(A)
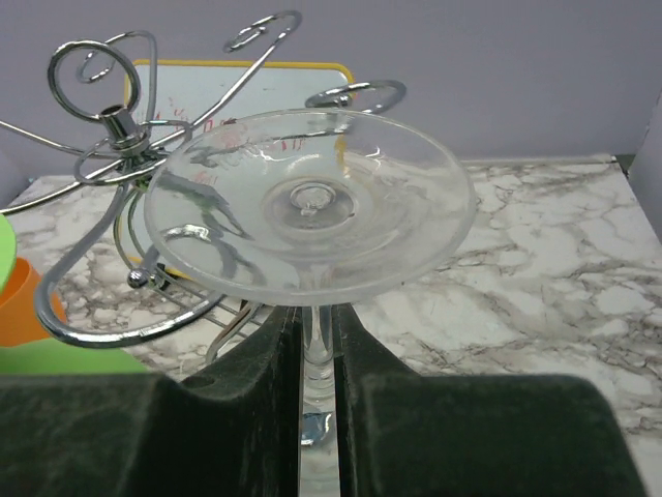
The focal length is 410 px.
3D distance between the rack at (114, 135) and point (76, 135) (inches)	30
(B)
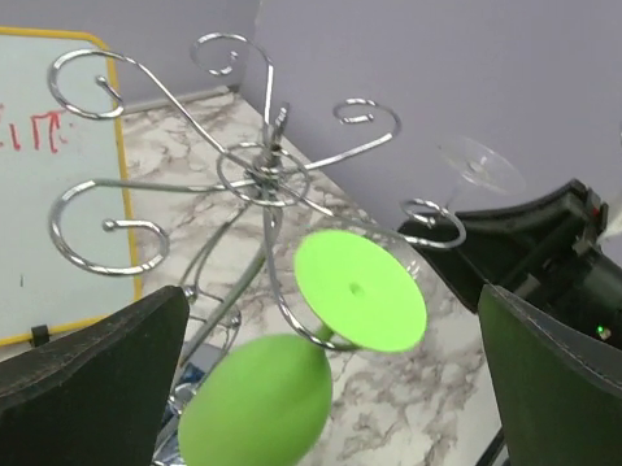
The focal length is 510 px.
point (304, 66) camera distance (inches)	35
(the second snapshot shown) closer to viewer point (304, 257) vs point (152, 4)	point (304, 257)
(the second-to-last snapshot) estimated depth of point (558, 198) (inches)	23
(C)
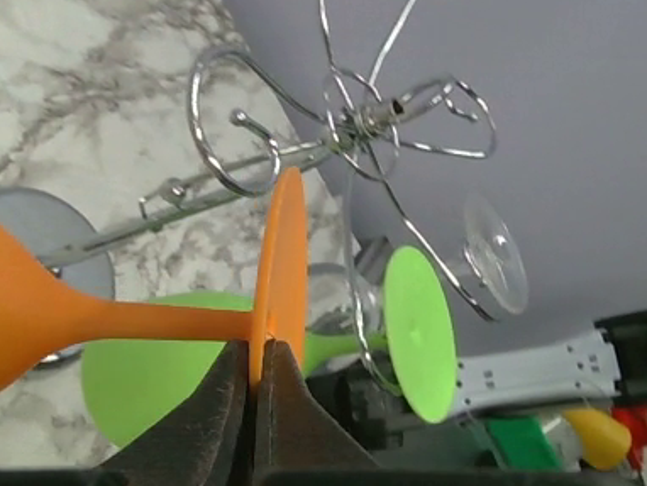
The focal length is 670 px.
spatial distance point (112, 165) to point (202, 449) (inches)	22
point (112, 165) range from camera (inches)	24
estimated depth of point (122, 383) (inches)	12
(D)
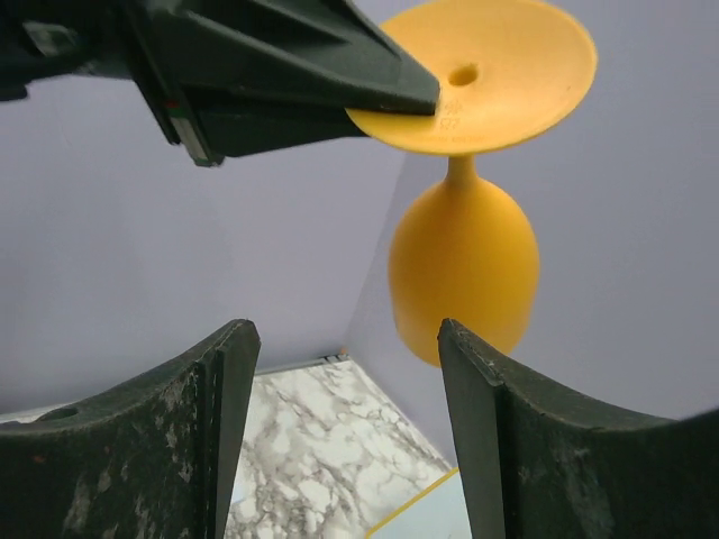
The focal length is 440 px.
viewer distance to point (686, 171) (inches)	20
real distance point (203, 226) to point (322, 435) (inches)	16
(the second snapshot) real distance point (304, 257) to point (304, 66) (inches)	27
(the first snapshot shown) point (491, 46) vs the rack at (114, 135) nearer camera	rack at (114, 135)
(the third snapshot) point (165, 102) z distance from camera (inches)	27
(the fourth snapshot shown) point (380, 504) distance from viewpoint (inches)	27
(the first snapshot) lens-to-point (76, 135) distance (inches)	31
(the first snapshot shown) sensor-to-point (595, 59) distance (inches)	22
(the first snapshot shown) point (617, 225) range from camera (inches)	21
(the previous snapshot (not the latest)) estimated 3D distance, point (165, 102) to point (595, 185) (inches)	19
